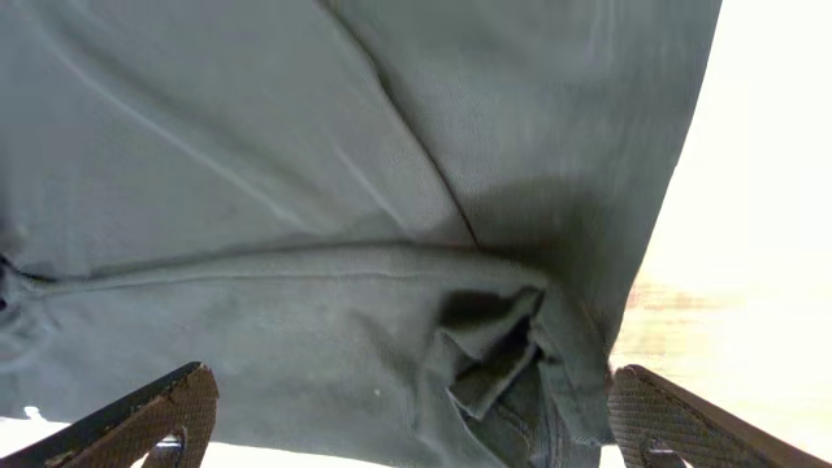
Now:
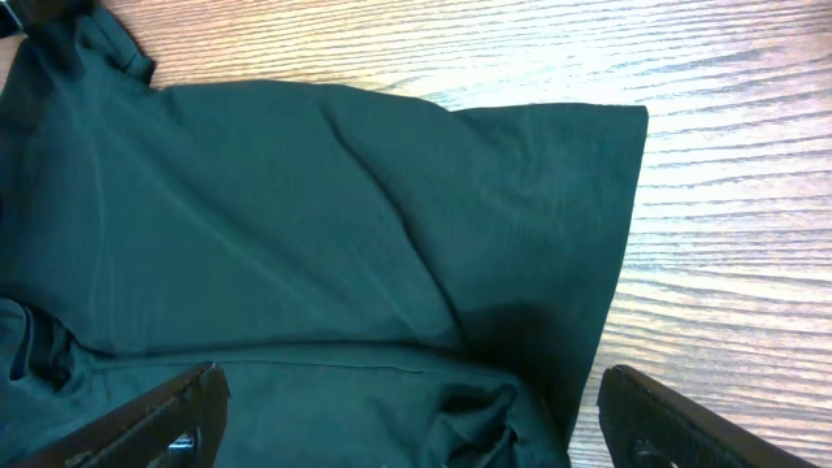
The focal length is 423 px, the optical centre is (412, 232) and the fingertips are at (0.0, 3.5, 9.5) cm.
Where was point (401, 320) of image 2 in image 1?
[385, 210]
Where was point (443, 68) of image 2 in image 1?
out of view
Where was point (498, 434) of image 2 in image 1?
[518, 351]
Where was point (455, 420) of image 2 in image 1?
[461, 335]
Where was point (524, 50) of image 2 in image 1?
out of view
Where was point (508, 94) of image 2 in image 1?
out of view
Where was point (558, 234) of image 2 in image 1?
[600, 77]
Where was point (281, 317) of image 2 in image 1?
[240, 221]
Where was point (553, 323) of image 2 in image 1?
[591, 201]
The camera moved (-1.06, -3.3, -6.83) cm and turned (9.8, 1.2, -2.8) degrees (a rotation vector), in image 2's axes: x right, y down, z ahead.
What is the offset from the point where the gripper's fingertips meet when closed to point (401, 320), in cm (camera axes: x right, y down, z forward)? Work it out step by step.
Match in image 1: (385, 210)
Lens distortion: small
Without the rotation = (385, 210) rotated by (-9.8, -1.2, 2.8) degrees = (375, 281)
Disparity in y = 281 − 320 = -39 px
Pixels from centre = 281 − 232 = 49 px
Depth = (focal length × move down − pixels from centre × move ahead) / disparity = (423 × (-3.3) − 49 × (-6.83)) / (-39) = (-1395.9 − (-334.67)) / (-39) = -1061.23 / (-39) = 27.2 cm
Right of the camera = (x − centre x) × depth / focal length = (401 − 412) × 27.2 / 423 = -0.7 cm
Down from the camera = (y − centre y) × depth / focal length = (320 − 232) × 27.2 / 423 = 5.7 cm
From the fingertips = (right, down, depth) − fingertips = (-0.7, 5.7, 27.2) − (0.0, 3.5, 9.5) = (-0.7, 2.2, 17.7) cm
Between the fingers? no
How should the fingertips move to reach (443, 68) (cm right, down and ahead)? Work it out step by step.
Match in image 1: out of view, so can't triangulate
Depth ≈ 27.4 cm
Right of the camera = (x − centre x) × depth / focal length = (443 − 412) × 27.4 / 423 = 2.0 cm
Down from the camera = (y − centre y) × depth / focal length = (68 − 232) × 27.4 / 423 = -10.6 cm
From the fingertips = (right, down, depth) − fingertips = (2.0, -10.6, 27.4) − (0.0, 3.5, 9.5) = (2.0, -14.1, 17.9) cm
Between the fingers? no
